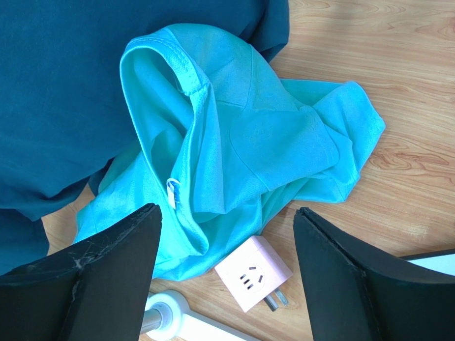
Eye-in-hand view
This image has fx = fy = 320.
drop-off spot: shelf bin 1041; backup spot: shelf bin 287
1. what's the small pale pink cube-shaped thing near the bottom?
a plug-in charger
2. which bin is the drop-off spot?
shelf bin 1041
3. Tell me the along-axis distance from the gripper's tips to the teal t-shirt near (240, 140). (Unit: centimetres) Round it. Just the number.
15
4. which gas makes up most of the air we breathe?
nitrogen
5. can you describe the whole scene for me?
a crumpled turquoise piece of clothing lies on a wood-grain surface, with dark navy fabric at the upper left. a small pale pink charger sits near the bottom between two black gripper fingers. part of a white object with a rounded end also shows at the bottom edge.
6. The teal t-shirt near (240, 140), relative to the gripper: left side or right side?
right
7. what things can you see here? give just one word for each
cloth, charger, table, gripper
